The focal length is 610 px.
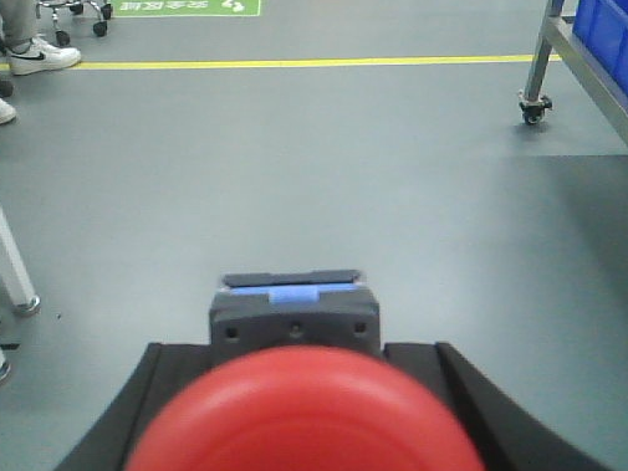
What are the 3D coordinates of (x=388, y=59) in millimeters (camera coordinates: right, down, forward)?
(311, -740, 2572)

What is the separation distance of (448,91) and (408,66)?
0.783ft

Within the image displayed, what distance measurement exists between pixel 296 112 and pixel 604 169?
1050mm

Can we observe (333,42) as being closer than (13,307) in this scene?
No

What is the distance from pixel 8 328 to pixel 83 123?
0.947 meters

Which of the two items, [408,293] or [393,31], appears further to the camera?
[393,31]

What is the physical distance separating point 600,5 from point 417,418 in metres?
1.871

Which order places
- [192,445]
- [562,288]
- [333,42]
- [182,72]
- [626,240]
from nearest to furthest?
[192,445] < [562,288] < [626,240] < [182,72] < [333,42]

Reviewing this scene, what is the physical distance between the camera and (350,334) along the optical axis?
4.49 inches

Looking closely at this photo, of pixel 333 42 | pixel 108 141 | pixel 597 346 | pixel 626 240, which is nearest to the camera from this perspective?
pixel 597 346

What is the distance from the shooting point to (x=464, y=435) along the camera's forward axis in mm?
91

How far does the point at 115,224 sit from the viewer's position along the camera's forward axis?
5.834ft

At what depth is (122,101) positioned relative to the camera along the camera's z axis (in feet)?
7.583

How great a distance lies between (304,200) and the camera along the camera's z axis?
6.115ft

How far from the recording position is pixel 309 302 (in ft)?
0.378

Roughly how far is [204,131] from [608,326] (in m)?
1.398

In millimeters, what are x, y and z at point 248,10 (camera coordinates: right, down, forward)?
(-318, -1088, 2951)

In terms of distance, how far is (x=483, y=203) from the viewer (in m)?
1.860

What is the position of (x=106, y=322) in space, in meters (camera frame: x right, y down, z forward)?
(-0.510, 0.214, 1.507)

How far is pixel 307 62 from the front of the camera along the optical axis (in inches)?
100.05

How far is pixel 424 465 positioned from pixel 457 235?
1.717 metres

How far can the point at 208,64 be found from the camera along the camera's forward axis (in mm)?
2535

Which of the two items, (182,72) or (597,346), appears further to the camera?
(182,72)
